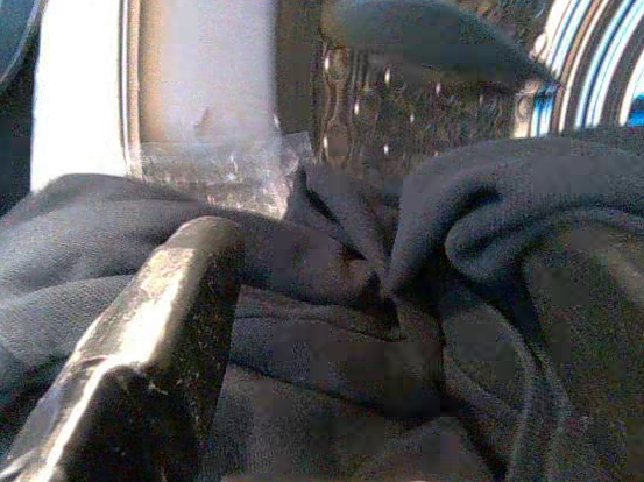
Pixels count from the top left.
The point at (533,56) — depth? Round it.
0.49 metres

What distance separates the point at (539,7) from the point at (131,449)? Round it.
0.56 metres

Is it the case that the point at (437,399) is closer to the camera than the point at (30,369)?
No

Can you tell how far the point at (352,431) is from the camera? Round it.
0.12 metres

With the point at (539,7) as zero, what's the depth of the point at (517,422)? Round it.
-0.37 metres

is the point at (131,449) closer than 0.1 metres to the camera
Yes

